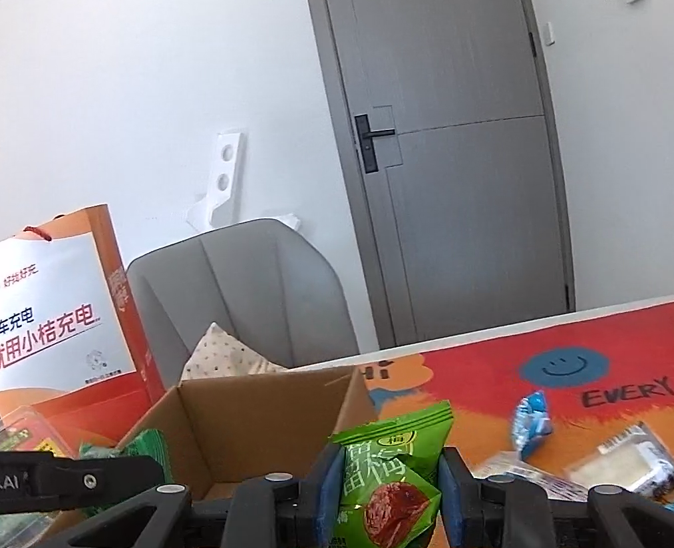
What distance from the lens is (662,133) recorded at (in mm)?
1051

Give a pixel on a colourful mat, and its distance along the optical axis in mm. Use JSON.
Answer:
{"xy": [642, 377], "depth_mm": 404}

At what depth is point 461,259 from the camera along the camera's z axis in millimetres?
2020

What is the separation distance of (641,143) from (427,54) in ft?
3.142

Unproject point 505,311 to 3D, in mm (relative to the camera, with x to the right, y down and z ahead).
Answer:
(728, 156, 2060)

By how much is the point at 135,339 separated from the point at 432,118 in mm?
1629

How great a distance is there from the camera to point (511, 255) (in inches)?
78.69

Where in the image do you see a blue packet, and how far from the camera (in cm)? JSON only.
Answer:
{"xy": [531, 419], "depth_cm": 34.3}

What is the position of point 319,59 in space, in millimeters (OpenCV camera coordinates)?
(-87, -862, 1869)

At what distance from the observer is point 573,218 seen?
1848 mm

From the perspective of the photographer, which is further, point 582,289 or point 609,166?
point 582,289

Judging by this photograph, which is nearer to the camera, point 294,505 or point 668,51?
point 294,505

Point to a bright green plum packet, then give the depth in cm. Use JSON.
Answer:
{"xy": [390, 483], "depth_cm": 11.5}

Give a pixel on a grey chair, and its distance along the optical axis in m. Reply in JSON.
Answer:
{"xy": [242, 291], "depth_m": 1.062}

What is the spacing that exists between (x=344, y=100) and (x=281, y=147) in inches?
12.31

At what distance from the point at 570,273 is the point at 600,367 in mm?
1716

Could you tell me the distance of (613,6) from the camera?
1103mm

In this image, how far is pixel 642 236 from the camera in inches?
50.44

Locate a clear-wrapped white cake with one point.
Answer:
(638, 463)

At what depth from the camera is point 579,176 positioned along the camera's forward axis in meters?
1.701

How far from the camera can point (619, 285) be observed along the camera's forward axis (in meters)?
1.508

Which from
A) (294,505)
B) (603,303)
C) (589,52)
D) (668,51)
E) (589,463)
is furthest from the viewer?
(603,303)
